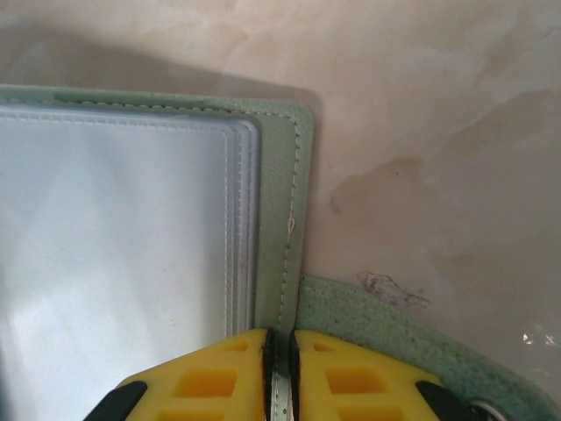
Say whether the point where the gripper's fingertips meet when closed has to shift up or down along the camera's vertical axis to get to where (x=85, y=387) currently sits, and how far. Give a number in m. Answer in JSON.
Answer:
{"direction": "down", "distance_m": 0.026}

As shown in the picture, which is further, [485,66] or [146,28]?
[146,28]

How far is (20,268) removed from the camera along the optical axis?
0.375 feet

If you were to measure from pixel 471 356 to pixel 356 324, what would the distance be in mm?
26

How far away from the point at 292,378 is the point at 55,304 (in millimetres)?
83

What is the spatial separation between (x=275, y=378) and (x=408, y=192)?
0.195ft

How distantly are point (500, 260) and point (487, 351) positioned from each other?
21mm

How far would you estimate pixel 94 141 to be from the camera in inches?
3.69

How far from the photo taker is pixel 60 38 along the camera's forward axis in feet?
0.323

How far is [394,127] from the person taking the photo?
0.073 meters

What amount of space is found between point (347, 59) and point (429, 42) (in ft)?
0.054

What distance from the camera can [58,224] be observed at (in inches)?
4.12

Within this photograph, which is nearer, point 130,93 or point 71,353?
point 130,93

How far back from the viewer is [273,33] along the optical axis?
0.078 metres

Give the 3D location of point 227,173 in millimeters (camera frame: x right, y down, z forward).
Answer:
(-13, -10, 83)

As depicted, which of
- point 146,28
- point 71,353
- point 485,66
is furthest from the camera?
point 71,353

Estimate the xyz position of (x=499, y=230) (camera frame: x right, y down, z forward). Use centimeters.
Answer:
(4.5, 0.3, 7.0)

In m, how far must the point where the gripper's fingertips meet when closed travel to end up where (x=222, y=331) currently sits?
0.017

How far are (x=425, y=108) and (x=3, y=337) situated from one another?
0.159 metres

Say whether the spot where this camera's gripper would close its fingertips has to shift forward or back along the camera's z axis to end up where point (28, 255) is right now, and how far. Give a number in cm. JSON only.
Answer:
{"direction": "forward", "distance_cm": 1.8}

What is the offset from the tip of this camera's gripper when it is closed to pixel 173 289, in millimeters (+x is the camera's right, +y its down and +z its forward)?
(-30, -14, 2)

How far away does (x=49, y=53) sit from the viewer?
0.330ft

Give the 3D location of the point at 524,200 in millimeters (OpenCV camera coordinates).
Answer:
(48, -3, 68)

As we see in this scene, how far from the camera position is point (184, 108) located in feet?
0.287

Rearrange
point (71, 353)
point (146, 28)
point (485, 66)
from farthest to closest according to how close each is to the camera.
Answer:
1. point (71, 353)
2. point (146, 28)
3. point (485, 66)

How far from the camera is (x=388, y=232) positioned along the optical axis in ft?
0.256
